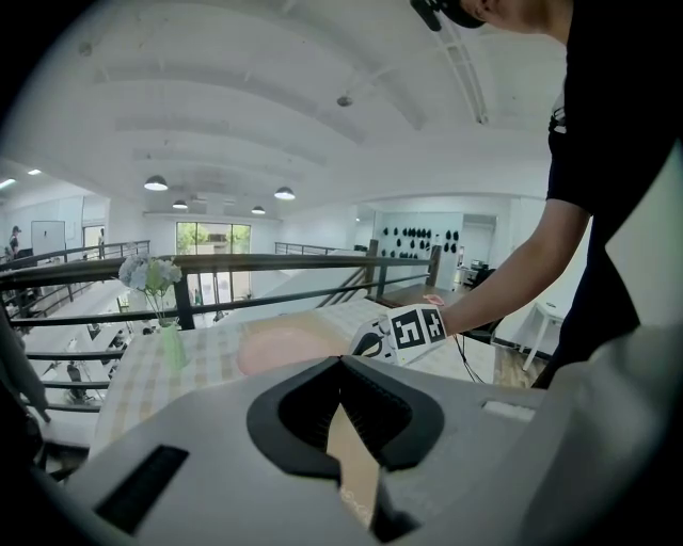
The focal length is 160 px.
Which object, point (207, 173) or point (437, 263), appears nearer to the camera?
point (437, 263)

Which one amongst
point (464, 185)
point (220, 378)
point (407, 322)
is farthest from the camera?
point (464, 185)

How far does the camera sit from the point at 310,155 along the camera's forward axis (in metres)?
3.371

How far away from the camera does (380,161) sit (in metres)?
2.973

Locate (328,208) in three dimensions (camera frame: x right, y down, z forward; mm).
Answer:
(-340, -1814, 4296)

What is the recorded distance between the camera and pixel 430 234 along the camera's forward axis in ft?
12.562

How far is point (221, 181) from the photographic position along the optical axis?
3700 millimetres

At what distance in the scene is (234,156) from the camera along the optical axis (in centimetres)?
290.5

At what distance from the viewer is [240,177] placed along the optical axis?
12.234 feet

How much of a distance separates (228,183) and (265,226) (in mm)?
1804

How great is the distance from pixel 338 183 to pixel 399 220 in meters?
1.997

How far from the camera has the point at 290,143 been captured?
292.0 centimetres

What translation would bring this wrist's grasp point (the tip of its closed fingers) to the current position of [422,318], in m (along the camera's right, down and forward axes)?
(0.112, 0.012, 0.109)

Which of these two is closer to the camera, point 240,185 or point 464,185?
point 464,185

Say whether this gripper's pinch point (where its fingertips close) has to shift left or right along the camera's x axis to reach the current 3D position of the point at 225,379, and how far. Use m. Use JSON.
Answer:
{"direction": "left", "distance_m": 0.296}

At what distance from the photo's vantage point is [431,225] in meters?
3.777

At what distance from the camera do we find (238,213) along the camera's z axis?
456.2 centimetres

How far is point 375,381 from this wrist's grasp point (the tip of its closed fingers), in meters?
0.041

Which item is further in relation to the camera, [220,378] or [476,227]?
[476,227]

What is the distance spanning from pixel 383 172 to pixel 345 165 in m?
1.115

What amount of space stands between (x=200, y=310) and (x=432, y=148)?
3.644 meters

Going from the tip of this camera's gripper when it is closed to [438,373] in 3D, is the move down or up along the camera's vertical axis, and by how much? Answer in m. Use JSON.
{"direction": "down", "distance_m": 0.246}

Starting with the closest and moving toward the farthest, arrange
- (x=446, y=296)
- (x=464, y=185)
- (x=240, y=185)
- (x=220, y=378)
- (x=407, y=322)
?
(x=407, y=322) < (x=220, y=378) < (x=446, y=296) < (x=464, y=185) < (x=240, y=185)

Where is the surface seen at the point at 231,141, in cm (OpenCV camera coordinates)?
(-229.7, -279.3, 243.9)

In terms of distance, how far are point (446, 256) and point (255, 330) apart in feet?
14.042

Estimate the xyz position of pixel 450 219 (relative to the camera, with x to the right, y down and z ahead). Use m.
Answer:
(2.686, -1.333, 3.388)

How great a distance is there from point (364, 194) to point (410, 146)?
4.619 ft
